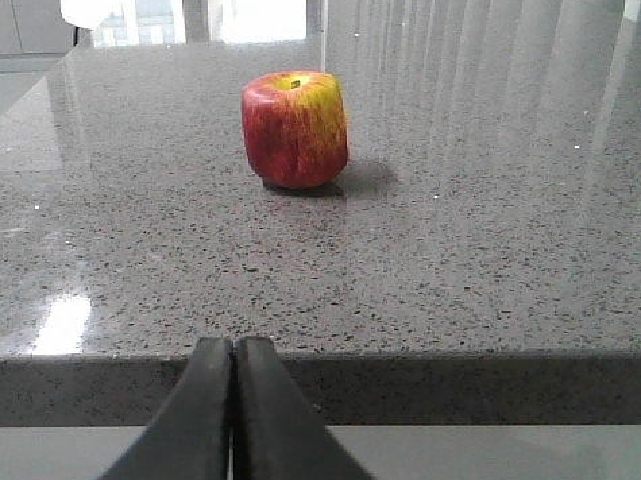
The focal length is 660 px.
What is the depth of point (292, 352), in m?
0.278
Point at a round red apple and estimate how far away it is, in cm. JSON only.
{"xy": [293, 131], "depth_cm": 38.6}
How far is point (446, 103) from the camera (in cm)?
55.1
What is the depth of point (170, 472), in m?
0.076
